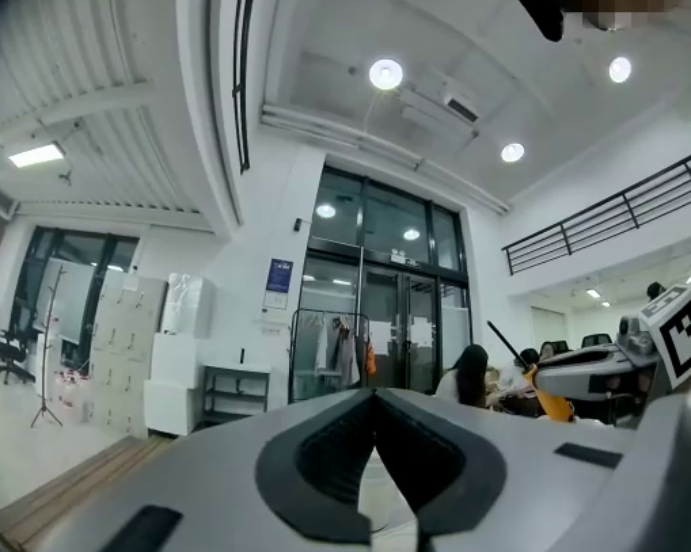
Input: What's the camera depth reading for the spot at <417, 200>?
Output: 4.32 m
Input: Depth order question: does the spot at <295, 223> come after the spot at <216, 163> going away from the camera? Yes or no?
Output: yes
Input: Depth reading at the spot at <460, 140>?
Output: 3.64 m
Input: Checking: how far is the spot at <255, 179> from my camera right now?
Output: 2.98 m
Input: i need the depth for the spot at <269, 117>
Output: 3.08 m
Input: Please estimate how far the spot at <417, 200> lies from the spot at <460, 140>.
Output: 1.68 m
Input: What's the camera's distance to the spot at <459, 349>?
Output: 3.44 m
